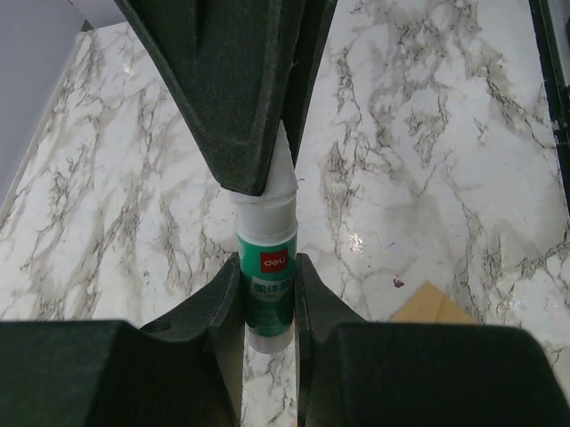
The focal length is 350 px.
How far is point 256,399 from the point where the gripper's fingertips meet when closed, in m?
0.062

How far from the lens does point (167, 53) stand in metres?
0.086

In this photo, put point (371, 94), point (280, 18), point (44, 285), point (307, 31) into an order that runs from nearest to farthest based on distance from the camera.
point (280, 18), point (307, 31), point (371, 94), point (44, 285)

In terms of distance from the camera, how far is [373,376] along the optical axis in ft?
0.100

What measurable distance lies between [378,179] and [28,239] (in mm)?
479

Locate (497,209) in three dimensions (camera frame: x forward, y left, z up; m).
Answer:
(0.314, -0.190, 0.008)

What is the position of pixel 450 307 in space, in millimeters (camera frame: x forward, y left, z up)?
(293, -137, -76)

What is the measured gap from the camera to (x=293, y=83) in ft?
0.334

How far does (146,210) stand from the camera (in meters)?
0.439

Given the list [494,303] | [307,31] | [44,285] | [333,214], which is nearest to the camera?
[307,31]

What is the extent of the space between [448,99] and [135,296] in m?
0.408

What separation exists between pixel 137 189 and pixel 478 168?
1.317 feet

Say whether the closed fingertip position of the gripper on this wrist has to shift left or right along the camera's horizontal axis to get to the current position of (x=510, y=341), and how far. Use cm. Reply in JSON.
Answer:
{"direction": "right", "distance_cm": 2.9}

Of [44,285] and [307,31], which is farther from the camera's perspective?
[44,285]

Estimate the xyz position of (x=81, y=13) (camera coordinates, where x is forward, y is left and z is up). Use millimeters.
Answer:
(683, 409, 404)

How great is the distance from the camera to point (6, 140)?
0.555m

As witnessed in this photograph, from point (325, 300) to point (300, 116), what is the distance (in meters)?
0.055

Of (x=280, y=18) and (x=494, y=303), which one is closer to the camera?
(x=280, y=18)

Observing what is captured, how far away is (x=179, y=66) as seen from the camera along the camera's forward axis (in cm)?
8.6

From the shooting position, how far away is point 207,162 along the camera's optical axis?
3.55 inches

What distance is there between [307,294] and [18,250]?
0.544 metres

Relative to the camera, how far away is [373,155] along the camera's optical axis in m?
0.374

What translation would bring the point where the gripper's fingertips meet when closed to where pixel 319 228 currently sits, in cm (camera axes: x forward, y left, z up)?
(21.1, -3.9, 0.8)

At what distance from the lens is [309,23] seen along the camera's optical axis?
9.7cm

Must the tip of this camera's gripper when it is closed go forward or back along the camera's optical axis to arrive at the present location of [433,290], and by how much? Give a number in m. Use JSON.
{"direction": "forward", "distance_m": 0.152}

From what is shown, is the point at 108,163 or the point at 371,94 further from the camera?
the point at 108,163

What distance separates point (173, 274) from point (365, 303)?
21.3 cm
